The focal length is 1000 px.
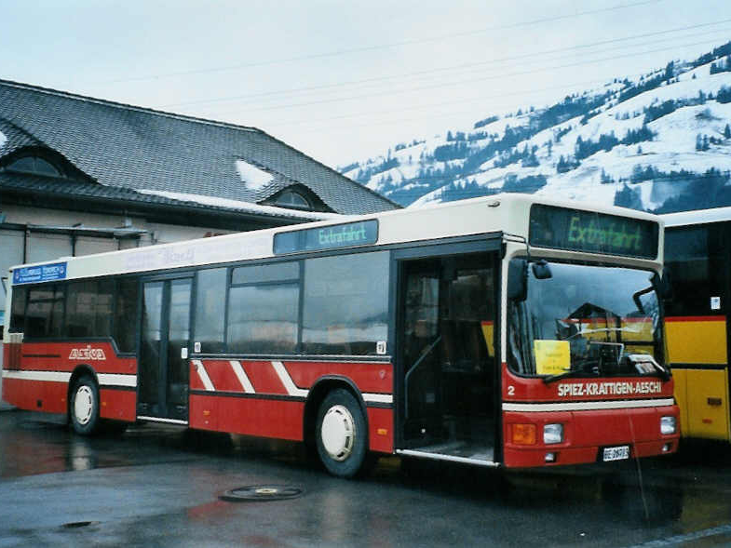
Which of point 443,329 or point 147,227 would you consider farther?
point 147,227

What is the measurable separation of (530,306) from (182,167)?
2186cm

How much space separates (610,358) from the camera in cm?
946

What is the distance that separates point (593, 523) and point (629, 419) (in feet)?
4.69

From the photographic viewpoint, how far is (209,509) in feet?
28.8

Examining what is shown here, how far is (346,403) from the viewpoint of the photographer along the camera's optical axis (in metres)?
10.8

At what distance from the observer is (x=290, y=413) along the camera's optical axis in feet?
37.9

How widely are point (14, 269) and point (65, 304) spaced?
7.01ft

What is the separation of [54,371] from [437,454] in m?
8.86

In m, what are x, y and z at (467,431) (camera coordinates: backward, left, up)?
(-10.47, -1.07, -1.64)

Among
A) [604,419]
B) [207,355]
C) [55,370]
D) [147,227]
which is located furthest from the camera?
[147,227]

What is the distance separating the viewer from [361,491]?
9.89 m

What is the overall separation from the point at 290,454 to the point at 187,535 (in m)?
5.78

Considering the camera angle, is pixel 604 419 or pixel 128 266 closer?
pixel 604 419

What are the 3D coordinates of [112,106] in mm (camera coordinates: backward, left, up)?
(-32955, 8360, 5533)

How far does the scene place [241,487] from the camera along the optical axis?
10.1 meters

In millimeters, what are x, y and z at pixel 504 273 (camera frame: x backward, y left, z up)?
(-9070, -1252, 8)

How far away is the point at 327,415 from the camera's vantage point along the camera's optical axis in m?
11.0

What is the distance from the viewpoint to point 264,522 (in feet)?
26.7

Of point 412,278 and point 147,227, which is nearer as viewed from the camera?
point 412,278

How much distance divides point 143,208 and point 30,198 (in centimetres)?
288

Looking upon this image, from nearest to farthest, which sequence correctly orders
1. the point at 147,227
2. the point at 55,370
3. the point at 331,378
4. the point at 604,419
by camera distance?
the point at 604,419
the point at 331,378
the point at 55,370
the point at 147,227

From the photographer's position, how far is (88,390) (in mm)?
15584
